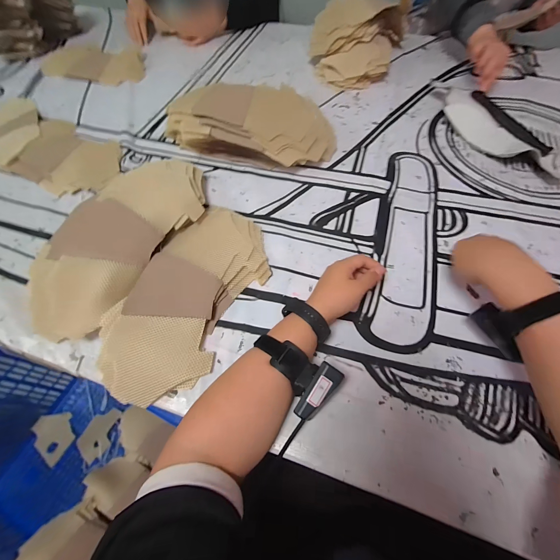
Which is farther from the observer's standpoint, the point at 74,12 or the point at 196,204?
the point at 74,12

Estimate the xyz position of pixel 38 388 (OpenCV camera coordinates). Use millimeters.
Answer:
(-935, 421, 1060)

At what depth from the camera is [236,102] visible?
20.78 inches

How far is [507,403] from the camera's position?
1.138ft

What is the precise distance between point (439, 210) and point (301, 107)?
0.334 m

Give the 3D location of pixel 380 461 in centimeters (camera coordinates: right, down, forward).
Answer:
(11.9, 21.5, 32.4)

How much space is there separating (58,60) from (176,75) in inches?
16.26

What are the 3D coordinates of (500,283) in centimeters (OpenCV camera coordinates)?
(25.2, 0.4, 31.3)

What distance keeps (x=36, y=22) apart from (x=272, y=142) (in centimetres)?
106.9

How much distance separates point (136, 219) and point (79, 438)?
1.094 m

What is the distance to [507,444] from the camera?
1.070 ft

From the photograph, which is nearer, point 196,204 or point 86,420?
point 196,204

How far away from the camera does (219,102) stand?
53.2 centimetres

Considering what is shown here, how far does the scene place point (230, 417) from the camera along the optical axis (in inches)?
11.24

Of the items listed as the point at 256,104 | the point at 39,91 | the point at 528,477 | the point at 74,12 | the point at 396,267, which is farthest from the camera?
the point at 74,12

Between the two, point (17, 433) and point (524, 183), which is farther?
point (17, 433)

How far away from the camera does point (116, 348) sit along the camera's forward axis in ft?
1.222

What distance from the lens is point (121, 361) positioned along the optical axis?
0.369 metres

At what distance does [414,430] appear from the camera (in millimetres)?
338

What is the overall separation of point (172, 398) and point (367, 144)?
2.045 ft

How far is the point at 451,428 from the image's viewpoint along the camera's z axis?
33.7cm

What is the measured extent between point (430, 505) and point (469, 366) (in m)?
0.175

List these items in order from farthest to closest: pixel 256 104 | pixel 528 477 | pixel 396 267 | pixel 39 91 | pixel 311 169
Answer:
pixel 39 91 > pixel 311 169 > pixel 256 104 > pixel 396 267 > pixel 528 477
